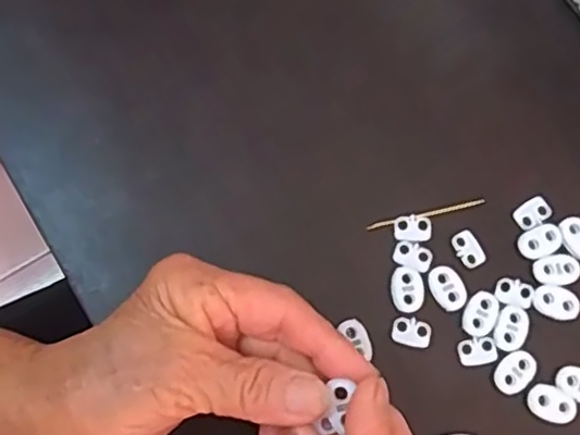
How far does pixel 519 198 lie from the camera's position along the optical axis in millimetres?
359

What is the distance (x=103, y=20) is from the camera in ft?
1.207

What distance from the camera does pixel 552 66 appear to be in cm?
38.1

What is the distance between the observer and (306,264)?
13.71 inches

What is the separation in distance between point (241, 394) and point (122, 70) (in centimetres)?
18.9

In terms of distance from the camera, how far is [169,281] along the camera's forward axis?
10.31 inches

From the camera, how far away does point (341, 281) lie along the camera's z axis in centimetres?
34.6

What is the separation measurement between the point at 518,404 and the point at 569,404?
0.024 meters

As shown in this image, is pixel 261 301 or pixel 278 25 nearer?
pixel 261 301

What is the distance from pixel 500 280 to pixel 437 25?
5.48 inches

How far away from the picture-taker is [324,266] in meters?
0.348

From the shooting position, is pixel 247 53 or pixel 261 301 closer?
pixel 261 301

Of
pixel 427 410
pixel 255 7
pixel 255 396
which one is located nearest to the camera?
pixel 255 396

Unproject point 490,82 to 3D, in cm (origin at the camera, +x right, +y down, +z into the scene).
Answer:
(10.7, -7.2, 37.1)

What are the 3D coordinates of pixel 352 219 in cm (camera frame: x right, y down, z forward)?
(3.2, 0.1, 35.3)

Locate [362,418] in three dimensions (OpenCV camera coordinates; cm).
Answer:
(2.6, 7.3, 24.9)

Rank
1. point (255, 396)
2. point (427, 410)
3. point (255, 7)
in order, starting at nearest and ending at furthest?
point (255, 396)
point (427, 410)
point (255, 7)

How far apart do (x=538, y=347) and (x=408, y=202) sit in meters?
0.094

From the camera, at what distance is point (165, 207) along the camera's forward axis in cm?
35.2

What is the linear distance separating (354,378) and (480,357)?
0.103 meters

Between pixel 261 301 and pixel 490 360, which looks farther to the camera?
pixel 490 360

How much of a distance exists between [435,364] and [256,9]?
205 mm

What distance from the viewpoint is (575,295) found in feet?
1.136
